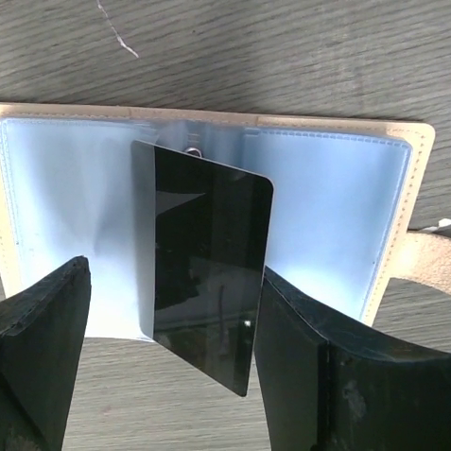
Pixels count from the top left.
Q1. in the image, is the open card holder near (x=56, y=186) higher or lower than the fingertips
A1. higher

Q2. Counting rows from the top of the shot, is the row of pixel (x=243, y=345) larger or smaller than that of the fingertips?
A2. larger

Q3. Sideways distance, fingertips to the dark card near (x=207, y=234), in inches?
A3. right: 0.5 in

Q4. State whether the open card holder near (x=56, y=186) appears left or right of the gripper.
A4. left

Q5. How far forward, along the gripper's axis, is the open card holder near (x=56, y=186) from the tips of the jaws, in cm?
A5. approximately 2.8 cm

